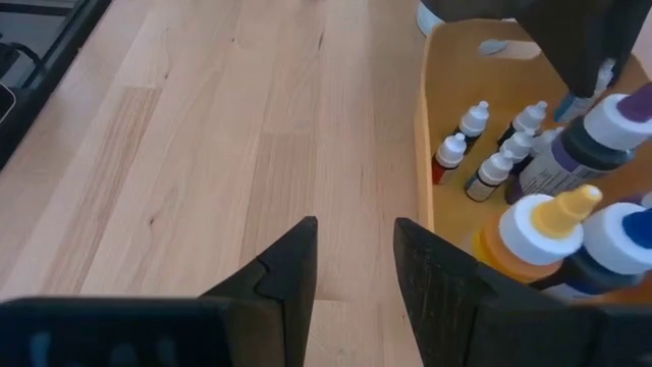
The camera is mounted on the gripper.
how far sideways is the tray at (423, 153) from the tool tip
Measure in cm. right 4.9 centimetres
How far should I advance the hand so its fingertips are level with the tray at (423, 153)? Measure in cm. 10.6 centimetres
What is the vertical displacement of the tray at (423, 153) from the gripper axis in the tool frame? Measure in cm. up 0.1 centimetres
